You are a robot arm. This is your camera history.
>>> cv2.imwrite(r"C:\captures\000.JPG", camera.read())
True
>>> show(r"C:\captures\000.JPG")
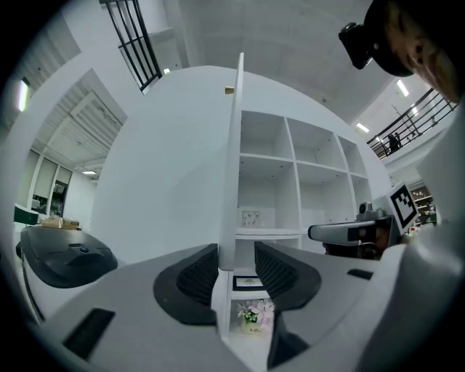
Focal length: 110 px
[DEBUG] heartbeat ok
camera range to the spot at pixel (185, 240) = 51.7 cm
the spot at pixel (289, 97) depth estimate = 98.8 cm
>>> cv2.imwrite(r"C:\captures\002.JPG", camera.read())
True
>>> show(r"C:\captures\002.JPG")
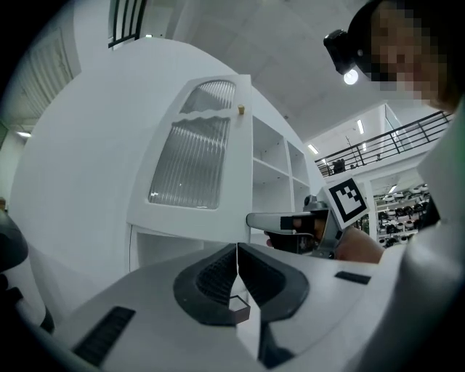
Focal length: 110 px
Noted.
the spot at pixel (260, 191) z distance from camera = 76.4 cm
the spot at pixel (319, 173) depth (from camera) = 167.7 cm
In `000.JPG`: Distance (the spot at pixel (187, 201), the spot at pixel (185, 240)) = 20.7 cm
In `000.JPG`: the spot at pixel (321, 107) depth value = 103.0 cm
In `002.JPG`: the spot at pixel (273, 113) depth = 128.5 cm
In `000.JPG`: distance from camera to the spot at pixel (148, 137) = 67.7 cm
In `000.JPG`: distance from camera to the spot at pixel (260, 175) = 63.9 cm
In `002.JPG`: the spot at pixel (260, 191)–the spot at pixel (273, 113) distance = 121.4 cm
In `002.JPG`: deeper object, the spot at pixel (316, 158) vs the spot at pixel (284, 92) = The spot at pixel (316, 158)
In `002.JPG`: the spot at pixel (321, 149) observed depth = 440.1 cm
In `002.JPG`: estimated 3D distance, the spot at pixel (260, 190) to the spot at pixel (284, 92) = 437.8 cm
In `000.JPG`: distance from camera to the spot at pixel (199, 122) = 72.2 cm
